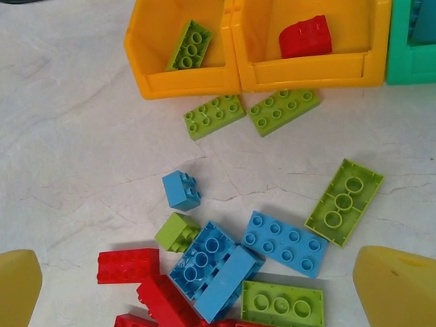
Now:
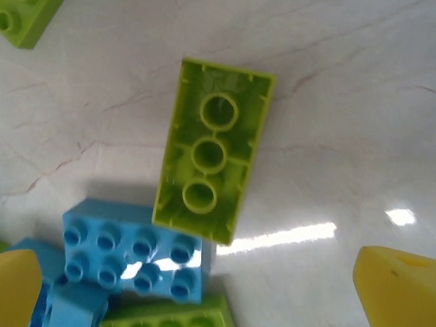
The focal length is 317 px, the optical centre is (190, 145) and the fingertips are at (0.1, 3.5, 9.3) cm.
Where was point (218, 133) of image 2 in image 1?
[350, 193]
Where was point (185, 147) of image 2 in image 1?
[331, 196]
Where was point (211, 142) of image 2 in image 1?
[346, 196]
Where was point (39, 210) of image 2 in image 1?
[228, 212]
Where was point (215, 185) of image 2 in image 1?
[342, 216]
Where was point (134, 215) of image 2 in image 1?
[290, 224]
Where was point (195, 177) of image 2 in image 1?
[333, 210]
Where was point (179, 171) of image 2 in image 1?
[326, 205]
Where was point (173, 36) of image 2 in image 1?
[336, 152]
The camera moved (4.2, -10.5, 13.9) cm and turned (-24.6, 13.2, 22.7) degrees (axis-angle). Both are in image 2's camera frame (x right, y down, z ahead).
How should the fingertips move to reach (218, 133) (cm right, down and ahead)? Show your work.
In image 1: (350, 193)
Lens distortion: small
Corrected for the turn = (350, 193) rotated by (24.6, -13.2, -22.7) degrees = (254, 8)
Disparity in y = 8 - 133 = -125 px
Pixels from centre = 8 - 145 = -137 px
Depth = (focal length * move down - pixels from centre * move ahead) / disparity = (317 * (-10.5) - (-137) * 13.9) / (-125) = (-3328.5 - (-1904.3)) / (-125) = -1424.2 / (-125) = 11.4 cm
Right of the camera = (x - centre x) * depth / focal length = (218 - 190) * 11.4 / 317 = 1.0 cm
Down from the camera = (y - centre y) * depth / focal length = (133 - 145) * 11.4 / 317 = -0.4 cm
Offset = (right, down, depth) - fingertips = (1.0, -0.4, 11.4) - (0.1, 3.5, 9.3) = (0.9, -3.9, 2.1) cm
Is that point where the fingertips would close? no
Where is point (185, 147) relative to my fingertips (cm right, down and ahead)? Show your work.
In image 1: (331, 196)
Lens distortion: small
Corrected for the turn = (331, 196) rotated by (24.6, -13.2, -22.7) degrees = (238, 17)
Disparity in y = 17 - 147 = -130 px
Pixels from centre = 17 - 145 = -128 px
Depth = (focal length * move down - pixels from centre * move ahead) / disparity = (317 * (-10.5) - (-128) * 13.9) / (-130) = (-3328.5 - (-1779.2)) / (-130) = -1549.3 / (-130) = 11.9 cm
Right of the camera = (x - centre x) * depth / focal length = (185 - 190) * 11.9 / 317 = -0.2 cm
Down from the camera = (y - centre y) * depth / focal length = (147 - 145) * 11.9 / 317 = 0.1 cm
Offset = (right, down, depth) - fingertips = (-0.2, 0.1, 11.9) - (0.1, 3.5, 9.3) = (-0.3, -3.4, 2.6) cm
Is that point where the fingertips would close? no
